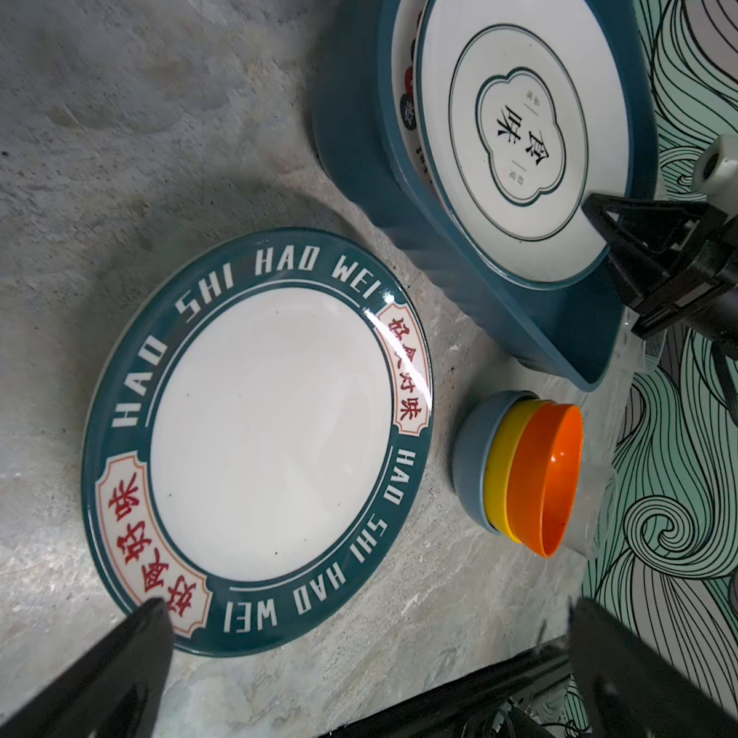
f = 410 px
Is the teal-banded plate near (257,441) beyond where the jaws end up after a 8 cm advance along their pointing direction?
Yes

Is the teal-banded plate near (257,441) on the left or right of the gripper as seen in the photo? Tell me briefly.
With respect to the fingers, the teal-banded plate near (257,441) is located on the left.

